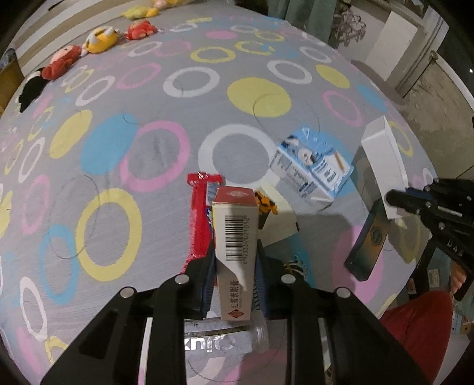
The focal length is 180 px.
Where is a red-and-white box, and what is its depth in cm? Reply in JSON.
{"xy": [234, 205], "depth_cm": 9.2}
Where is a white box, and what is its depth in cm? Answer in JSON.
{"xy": [379, 143], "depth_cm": 12.2}
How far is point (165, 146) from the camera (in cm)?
21.5
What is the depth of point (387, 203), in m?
0.139
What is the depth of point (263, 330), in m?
0.140
